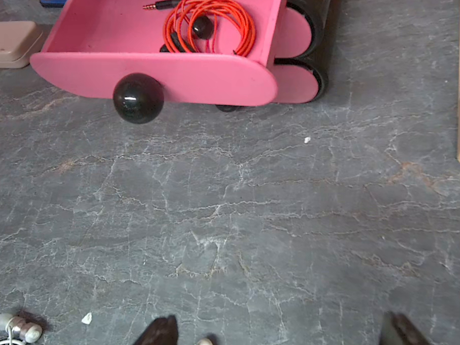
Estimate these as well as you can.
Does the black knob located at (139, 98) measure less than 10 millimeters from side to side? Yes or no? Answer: No.
